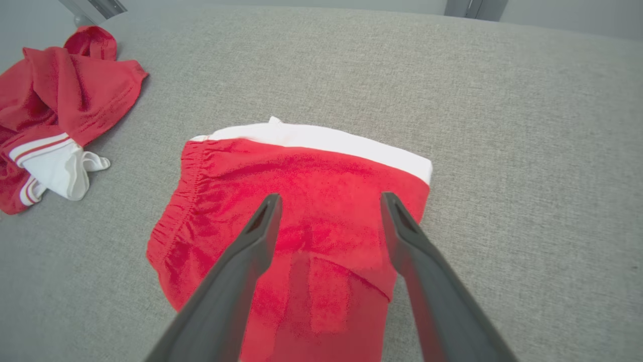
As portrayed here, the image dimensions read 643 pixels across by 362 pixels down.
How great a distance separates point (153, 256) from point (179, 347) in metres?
0.127

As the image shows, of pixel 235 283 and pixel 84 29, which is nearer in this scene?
pixel 235 283

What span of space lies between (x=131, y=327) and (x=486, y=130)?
13.01 inches

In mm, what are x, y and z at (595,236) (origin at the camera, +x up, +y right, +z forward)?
(-38, 184, 157)

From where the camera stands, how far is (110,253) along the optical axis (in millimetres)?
219

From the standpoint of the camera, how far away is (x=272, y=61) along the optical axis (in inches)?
10.41

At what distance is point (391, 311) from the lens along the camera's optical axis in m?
0.164

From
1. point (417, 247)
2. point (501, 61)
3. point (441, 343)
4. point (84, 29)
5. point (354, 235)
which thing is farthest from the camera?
point (84, 29)

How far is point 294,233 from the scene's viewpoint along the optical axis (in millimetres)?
155

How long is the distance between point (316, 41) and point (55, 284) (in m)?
0.359

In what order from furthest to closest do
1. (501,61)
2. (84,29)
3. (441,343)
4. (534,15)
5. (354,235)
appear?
1. (534,15)
2. (84,29)
3. (501,61)
4. (354,235)
5. (441,343)

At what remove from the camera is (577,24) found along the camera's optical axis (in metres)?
0.435

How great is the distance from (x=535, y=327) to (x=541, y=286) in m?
0.025

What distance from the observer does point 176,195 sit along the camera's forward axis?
0.163 meters

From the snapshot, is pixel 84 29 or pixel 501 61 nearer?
pixel 501 61

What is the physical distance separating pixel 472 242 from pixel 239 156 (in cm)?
16.9

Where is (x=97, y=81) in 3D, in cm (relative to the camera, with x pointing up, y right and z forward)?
(10.9, -24.8, 26.4)

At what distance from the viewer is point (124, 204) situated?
232mm

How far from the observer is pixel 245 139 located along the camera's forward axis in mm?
172

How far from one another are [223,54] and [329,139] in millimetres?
199

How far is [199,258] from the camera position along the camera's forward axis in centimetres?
15.3

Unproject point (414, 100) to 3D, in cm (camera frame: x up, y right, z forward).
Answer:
(6.9, 8.1, 21.7)

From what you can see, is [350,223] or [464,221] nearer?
[350,223]
